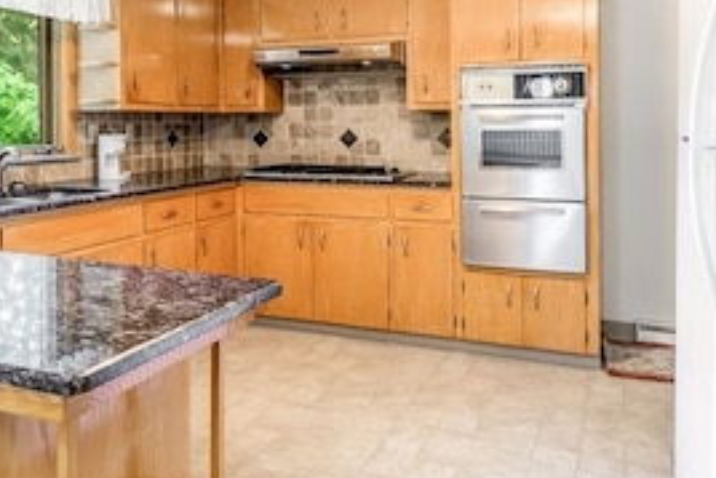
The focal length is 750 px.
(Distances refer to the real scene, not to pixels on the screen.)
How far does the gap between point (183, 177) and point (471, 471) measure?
2.69 m

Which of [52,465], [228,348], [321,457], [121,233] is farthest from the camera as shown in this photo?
[228,348]

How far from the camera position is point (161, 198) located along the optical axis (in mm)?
3858

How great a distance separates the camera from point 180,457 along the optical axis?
163 centimetres

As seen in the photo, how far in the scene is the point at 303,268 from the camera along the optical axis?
15.0 ft

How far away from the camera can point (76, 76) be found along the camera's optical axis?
155 inches

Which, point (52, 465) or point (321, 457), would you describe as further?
point (321, 457)

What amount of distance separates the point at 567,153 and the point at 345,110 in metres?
1.58

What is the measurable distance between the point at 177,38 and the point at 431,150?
1.73m

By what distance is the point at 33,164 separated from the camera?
3.65 meters

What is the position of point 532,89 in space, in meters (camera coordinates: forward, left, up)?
(4.01, -0.89, 0.80)

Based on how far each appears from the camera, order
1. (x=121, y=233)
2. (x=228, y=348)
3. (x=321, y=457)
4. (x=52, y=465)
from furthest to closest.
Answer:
(x=228, y=348)
(x=121, y=233)
(x=321, y=457)
(x=52, y=465)

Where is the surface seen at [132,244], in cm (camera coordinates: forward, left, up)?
(364, 114, -2)

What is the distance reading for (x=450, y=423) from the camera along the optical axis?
3279mm

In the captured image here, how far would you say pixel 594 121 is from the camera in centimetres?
394

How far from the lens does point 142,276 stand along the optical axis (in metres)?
1.53

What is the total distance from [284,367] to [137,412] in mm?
2485

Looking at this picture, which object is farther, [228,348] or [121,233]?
[228,348]

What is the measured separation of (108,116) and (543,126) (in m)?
2.46

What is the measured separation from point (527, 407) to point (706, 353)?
1.52 m

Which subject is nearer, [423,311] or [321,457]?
[321,457]

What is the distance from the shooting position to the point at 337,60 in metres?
4.58

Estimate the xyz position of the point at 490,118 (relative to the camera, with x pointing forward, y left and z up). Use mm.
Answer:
(4077, -680, 658)
